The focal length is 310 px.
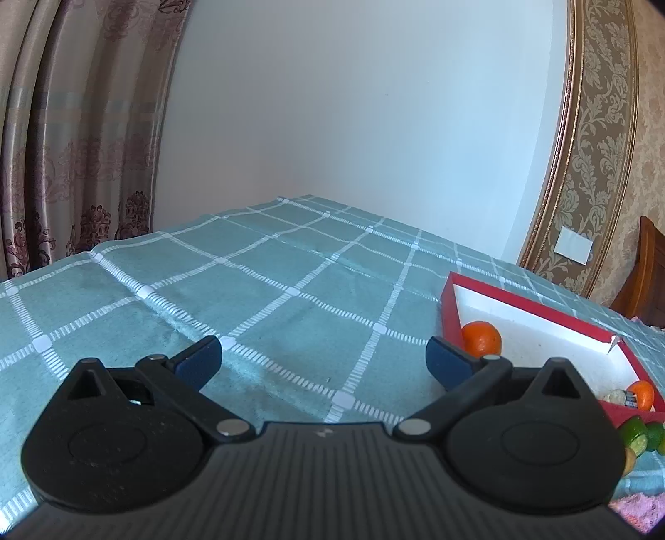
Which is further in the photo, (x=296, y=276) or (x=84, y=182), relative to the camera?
(x=84, y=182)

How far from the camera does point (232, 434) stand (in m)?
0.058

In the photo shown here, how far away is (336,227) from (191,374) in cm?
45.8

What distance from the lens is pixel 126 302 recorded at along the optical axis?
207 mm

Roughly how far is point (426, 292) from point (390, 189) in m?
0.565

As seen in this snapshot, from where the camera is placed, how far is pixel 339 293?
315 mm

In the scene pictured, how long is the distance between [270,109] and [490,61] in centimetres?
69.8

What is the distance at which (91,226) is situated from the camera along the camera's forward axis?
721 millimetres

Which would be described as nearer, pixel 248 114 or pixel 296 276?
pixel 296 276

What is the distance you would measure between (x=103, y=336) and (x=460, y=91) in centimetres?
97.8

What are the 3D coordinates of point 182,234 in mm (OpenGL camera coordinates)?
(-177, 36, -359)

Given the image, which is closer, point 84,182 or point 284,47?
point 84,182

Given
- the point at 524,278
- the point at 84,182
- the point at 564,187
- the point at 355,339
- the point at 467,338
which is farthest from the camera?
the point at 564,187

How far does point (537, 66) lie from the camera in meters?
0.676

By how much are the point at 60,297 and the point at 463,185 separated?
0.952 m

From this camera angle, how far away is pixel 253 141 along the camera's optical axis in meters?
0.859

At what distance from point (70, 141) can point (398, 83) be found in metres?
0.859

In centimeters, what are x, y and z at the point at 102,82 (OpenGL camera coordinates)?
(-59.7, 48.8, -56.6)

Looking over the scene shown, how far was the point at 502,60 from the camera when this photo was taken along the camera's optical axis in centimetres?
69.3

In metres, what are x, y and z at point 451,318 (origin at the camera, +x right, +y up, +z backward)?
(0.116, -0.051, -0.264)

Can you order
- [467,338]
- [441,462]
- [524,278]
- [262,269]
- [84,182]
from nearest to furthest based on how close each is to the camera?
1. [441,462]
2. [467,338]
3. [262,269]
4. [524,278]
5. [84,182]

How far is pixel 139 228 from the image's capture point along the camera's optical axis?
94.1 centimetres

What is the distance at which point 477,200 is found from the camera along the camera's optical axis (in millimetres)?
854
